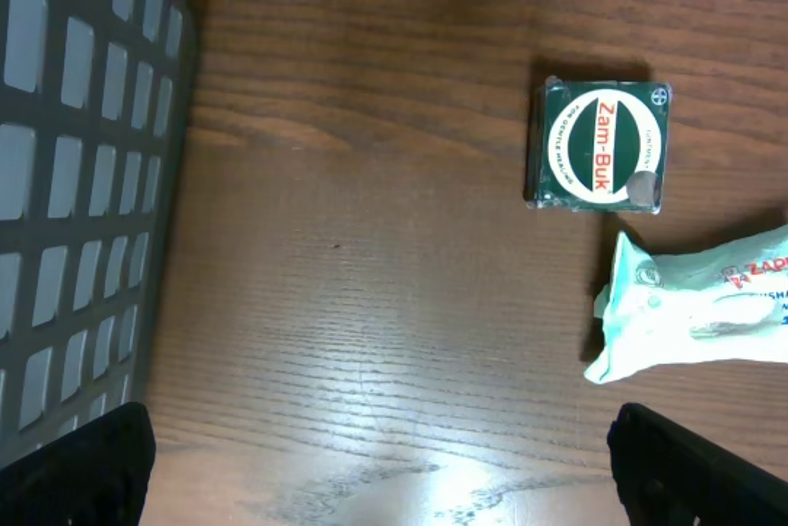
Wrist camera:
**Question:** How wide does the hand have to open to take the green Zam-Buk tin located at (599, 138)?
A: 0.6 inches
B: 0.3 inches
C: 2.5 inches
D: 1.3 inches
**Answer:** C: 2.5 inches

**Question:** Estimate the distance from the camera to the green Zam-Buk tin located at (599, 138).
A: 6.0 inches
B: 9.2 inches
C: 14.0 inches
D: 3.9 inches
**Answer:** B: 9.2 inches

